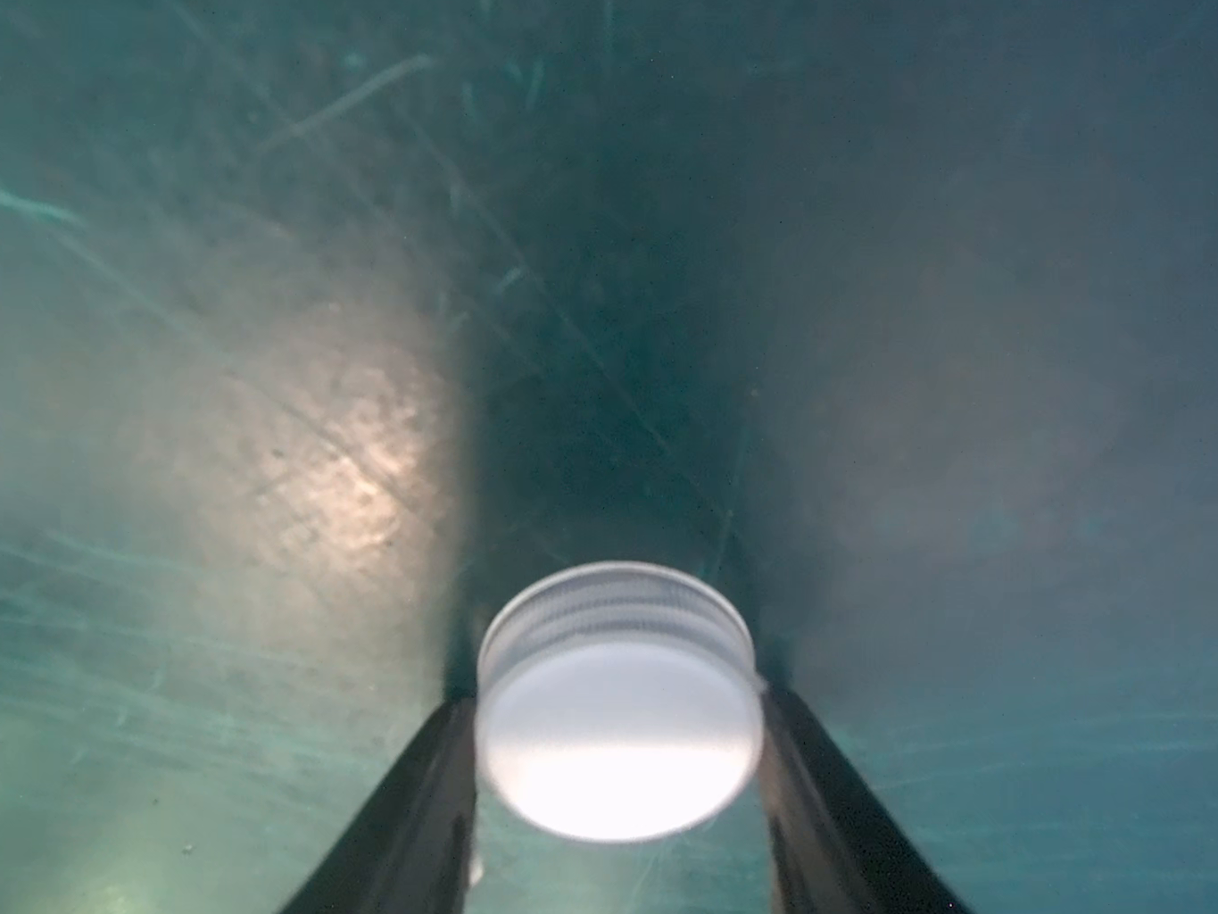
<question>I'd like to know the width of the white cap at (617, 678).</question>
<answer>36 mm.</answer>
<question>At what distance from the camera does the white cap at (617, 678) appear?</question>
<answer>75 mm.</answer>
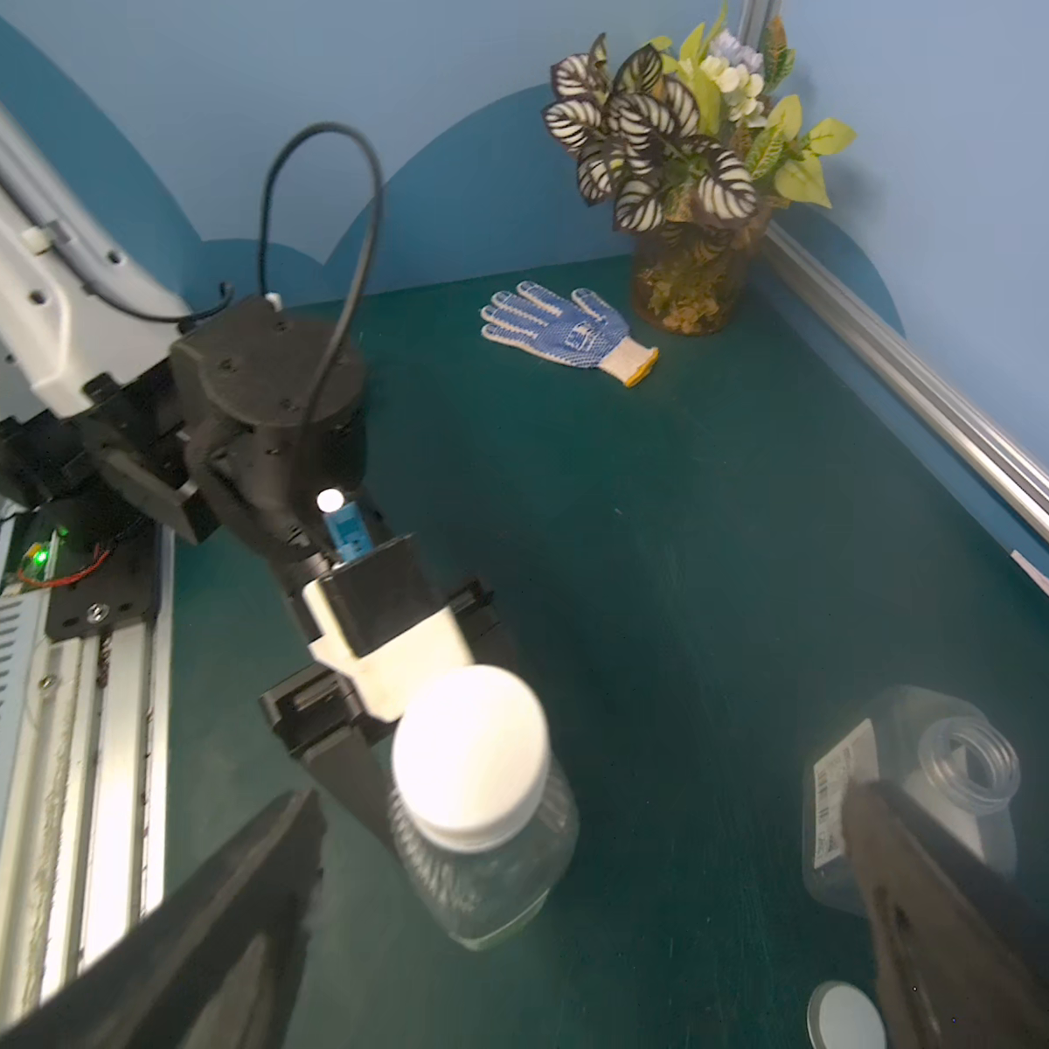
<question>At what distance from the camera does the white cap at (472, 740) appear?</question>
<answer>145 mm.</answer>
